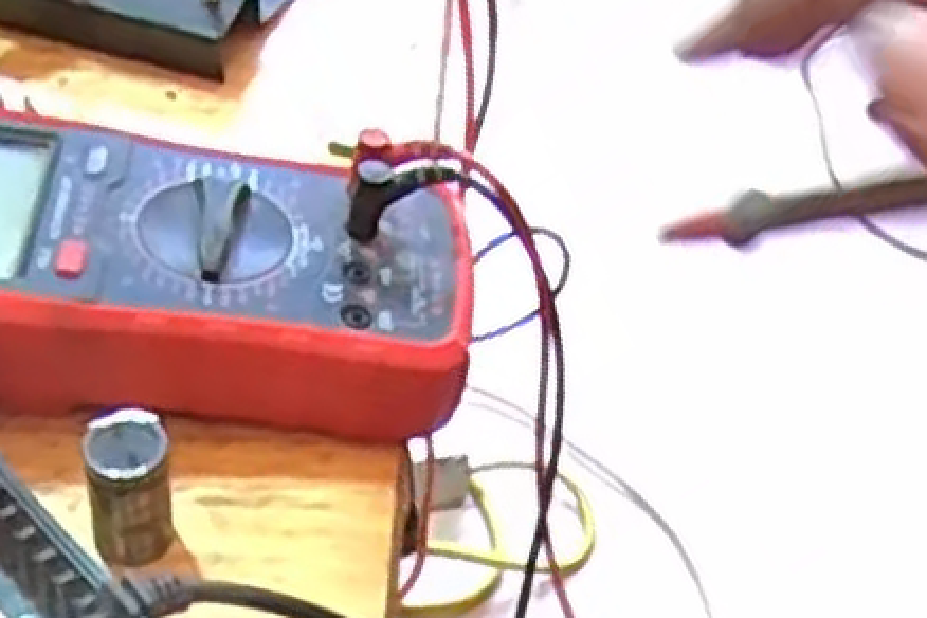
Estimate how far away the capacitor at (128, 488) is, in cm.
37.7
